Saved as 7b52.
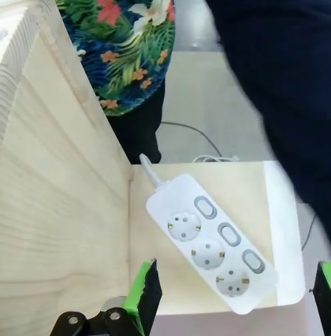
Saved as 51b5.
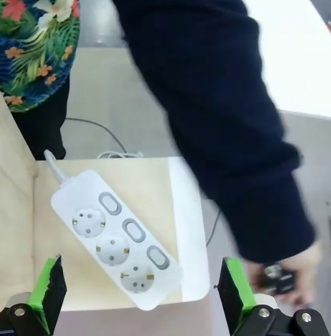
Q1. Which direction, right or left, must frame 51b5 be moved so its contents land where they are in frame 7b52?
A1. right

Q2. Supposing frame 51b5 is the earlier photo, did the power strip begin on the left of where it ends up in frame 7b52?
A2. yes

